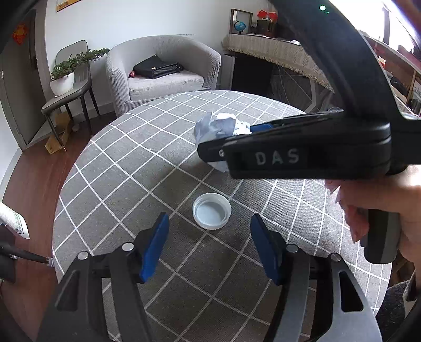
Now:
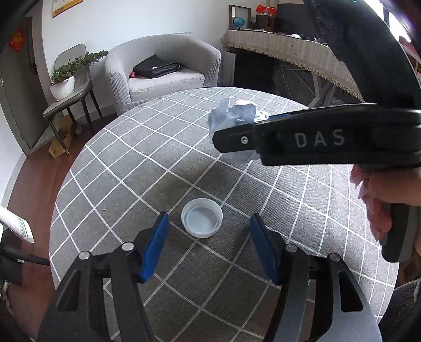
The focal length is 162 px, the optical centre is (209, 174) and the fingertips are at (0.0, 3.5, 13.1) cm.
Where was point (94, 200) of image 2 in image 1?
[101, 194]
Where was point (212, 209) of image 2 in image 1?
[220, 203]
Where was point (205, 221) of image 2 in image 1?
[214, 214]
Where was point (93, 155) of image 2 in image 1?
[99, 150]
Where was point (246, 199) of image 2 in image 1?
[251, 195]
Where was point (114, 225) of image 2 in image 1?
[124, 218]
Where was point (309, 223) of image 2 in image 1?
[308, 218]
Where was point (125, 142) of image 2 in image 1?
[132, 139]
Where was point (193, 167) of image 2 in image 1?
[201, 165]
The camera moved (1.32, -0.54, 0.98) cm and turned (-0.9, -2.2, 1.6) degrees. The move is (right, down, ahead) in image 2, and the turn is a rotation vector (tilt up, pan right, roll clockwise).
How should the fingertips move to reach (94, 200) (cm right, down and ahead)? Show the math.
In image 1: (101, 194)
Lens distortion: too large to triangulate
Estimated depth ≈ 13.1 cm
Right of the camera ≈ -11.5 cm
Down from the camera ≈ 2.6 cm
Offset = (right, down, depth) - fingertips = (-11.5, 2.6, 13.1) - (0.0, 3.5, 13.1) = (-11.5, -0.9, 0.0) cm
Between the fingers? no
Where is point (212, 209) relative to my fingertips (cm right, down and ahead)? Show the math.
In image 1: (220, 203)
Lens distortion: small
Corrected for the turn = (220, 203) rotated by (0.9, 2.2, -1.6) degrees = (227, 200)
Disparity in x = 227 - 212 = 15 px
Pixels from centre = 227 - 209 = 18 px
Depth = (focal length × move right - pixels from centre × move ahead) / disparity = (162 × 1.32 - 18 × 0.98) / 15 = (213.84 - 17.64) / 15 = 196.2 / 15 = 13.1 cm
Right of the camera = (x - centre x) × depth / focal length = (212 - 209) × 13.1 / 162 = 0.2 cm
Down from the camera = (y - centre y) × depth / focal length = (209 - 174) × 13.1 / 162 = 2.8 cm
Offset = (right, down, depth) - fingertips = (0.2, 2.8, 13.1) - (0.0, 3.5, 13.1) = (0.2, -0.7, 0.0) cm
Between the fingers? yes
